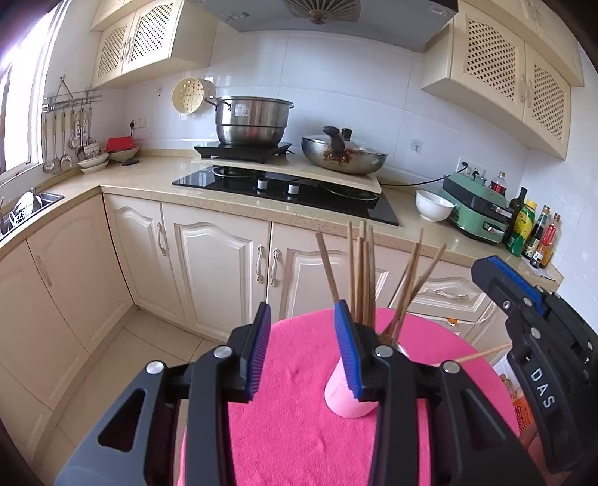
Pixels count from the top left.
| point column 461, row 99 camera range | 24.9 inches |
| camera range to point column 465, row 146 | 32.4 inches |
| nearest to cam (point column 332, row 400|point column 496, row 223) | Point column 332, row 400 |
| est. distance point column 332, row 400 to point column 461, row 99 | 43.9 inches |
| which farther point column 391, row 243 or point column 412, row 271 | Point column 391, row 243 |
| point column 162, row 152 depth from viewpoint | 44.5 inches |
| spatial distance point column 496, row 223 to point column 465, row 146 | 19.7 inches |
